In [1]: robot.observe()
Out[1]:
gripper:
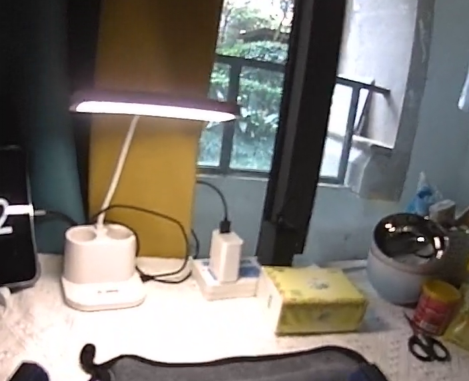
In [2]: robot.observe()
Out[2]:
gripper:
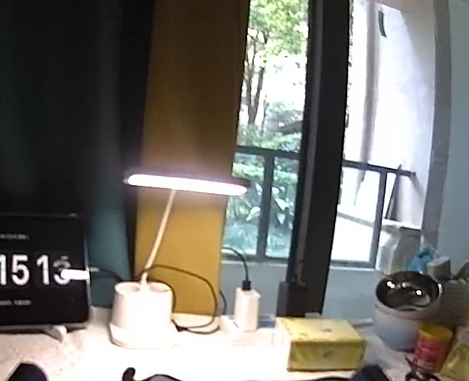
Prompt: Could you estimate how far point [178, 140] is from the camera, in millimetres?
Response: 606

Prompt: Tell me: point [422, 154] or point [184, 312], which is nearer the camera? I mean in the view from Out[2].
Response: point [184, 312]

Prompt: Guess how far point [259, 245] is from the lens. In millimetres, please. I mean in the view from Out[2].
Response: 2375

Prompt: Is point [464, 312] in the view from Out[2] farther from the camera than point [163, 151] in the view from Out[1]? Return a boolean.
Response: true

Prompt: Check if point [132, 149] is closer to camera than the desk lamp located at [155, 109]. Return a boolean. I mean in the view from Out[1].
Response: false

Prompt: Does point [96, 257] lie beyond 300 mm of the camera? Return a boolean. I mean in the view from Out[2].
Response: true

